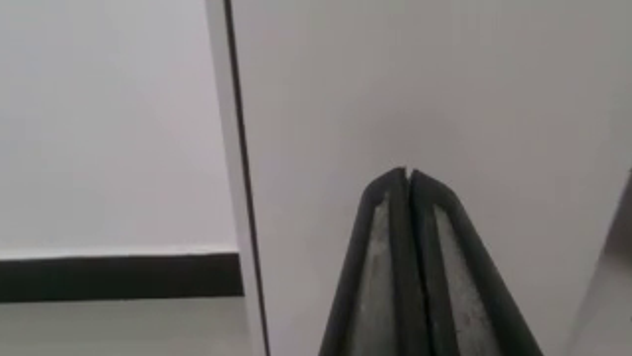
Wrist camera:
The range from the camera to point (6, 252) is 86 cm.
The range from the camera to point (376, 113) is 40 cm.
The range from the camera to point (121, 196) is 82 cm.
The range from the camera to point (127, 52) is 71 cm.
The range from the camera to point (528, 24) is 37 cm.
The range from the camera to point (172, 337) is 86 cm.
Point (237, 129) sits 39 cm from the camera.
